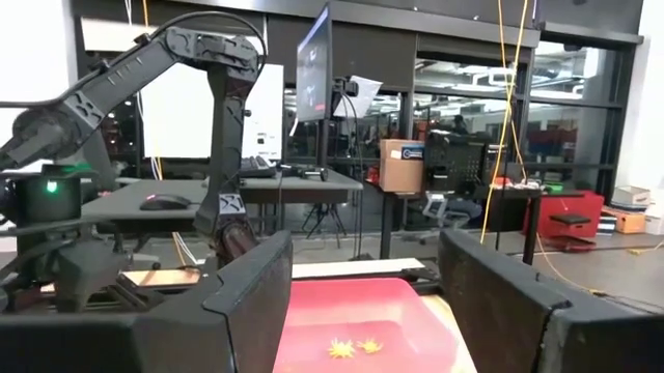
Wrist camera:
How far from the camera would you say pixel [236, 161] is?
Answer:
51.1 cm
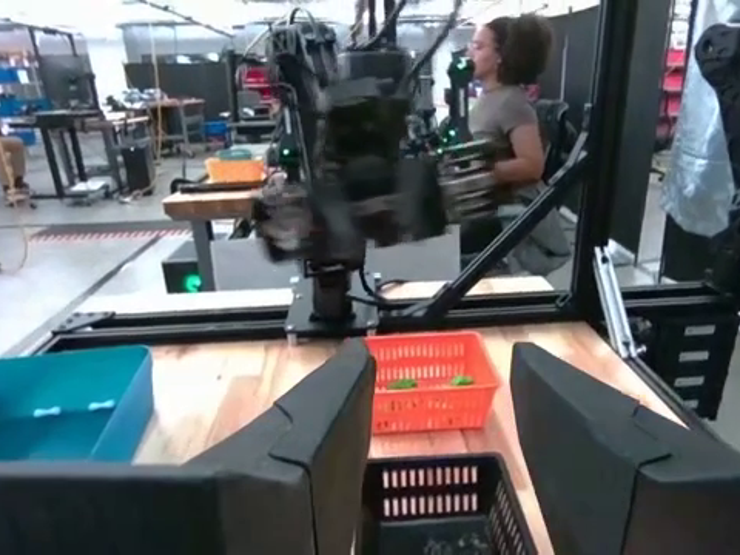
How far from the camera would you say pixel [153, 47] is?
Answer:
486.7 cm
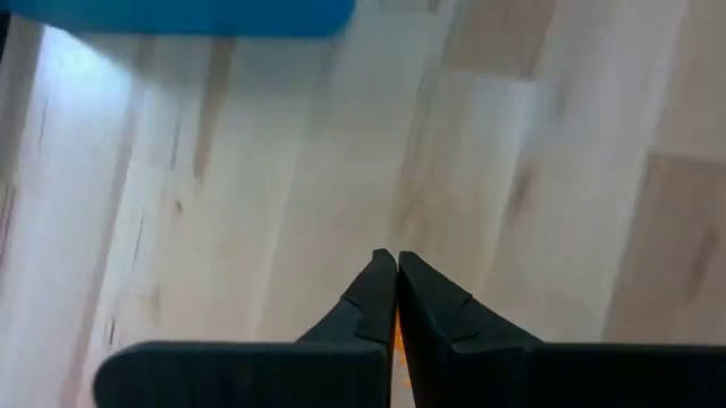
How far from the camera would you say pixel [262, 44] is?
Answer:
16.8 cm
